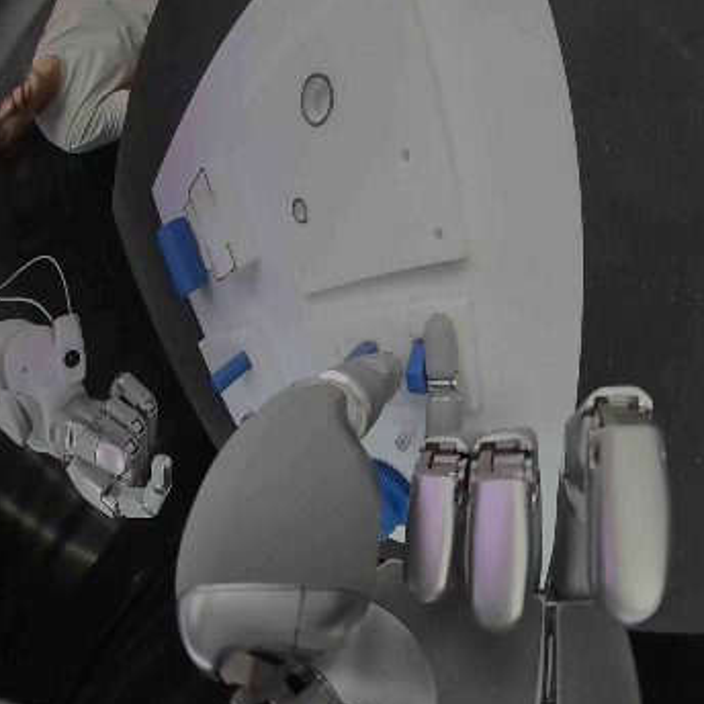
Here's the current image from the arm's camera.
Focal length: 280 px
Find out if the surface at (334, 338) is farther than 7.4 centimetres from the camera
A) Yes
B) No
Answer: A
How far does the surface at (408, 136) lie from the point of view of this shot?
A) 4.9 centimetres
B) 10.2 centimetres
Answer: B
Find the distance between the surface at (183, 222) and the camera.
A) 14.1 centimetres
B) 23.9 centimetres
C) 40.7 centimetres
D) 69.3 centimetres
Answer: B
Compute the norm of the vector from the surface at (183, 222) to the surface at (469, 283).
A) 25.9 centimetres
B) 40.4 centimetres
Answer: A
Camera-to-surface at (469, 283) range?
A) 3.8 centimetres
B) 6.7 centimetres
C) 11.6 centimetres
D) 20.3 centimetres
Answer: C
How far would I have to move to get from the surface at (322, 154) to the surface at (572, 244) in a straight line?
A) 6.2 centimetres
B) 11.6 centimetres
Answer: B
